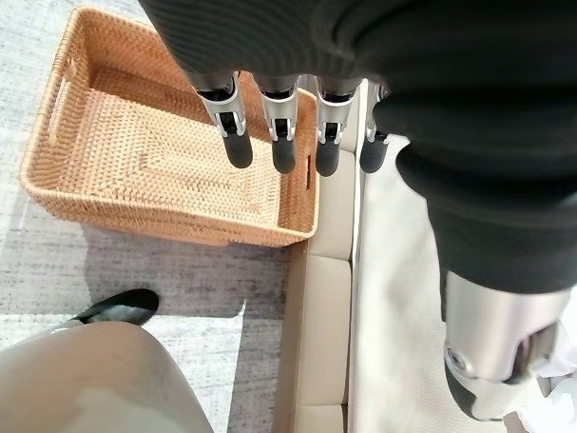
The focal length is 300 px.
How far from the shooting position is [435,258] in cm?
38.2

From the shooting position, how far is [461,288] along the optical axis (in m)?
0.062

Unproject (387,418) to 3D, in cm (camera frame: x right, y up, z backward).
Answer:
(12.5, -25.5, -35.8)

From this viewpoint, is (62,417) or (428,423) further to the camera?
(428,423)

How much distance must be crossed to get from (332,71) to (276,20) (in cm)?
2.0

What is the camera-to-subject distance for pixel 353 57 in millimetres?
65

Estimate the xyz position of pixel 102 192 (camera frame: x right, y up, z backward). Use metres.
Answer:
(-0.278, 0.034, -0.459)

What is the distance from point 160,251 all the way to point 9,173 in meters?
0.270

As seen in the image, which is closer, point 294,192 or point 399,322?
point 399,322

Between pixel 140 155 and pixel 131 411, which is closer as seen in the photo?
pixel 131 411

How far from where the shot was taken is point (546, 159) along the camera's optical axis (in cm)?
4.3

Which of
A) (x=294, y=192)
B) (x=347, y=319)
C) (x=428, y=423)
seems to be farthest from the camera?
(x=294, y=192)

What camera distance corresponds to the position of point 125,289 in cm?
53.8

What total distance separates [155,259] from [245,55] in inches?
22.07

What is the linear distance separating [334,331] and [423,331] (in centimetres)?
12.4

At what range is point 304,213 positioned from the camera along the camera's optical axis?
0.497 metres

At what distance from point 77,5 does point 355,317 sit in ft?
2.682

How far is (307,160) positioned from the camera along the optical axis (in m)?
0.528

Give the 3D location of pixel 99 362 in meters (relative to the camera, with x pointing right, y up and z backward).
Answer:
(-0.104, -0.080, -0.164)

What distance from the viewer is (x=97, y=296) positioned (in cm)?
52.1

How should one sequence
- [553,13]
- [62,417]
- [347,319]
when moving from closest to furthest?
[553,13], [62,417], [347,319]

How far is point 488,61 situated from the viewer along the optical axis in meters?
0.043

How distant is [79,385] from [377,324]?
1.158 feet
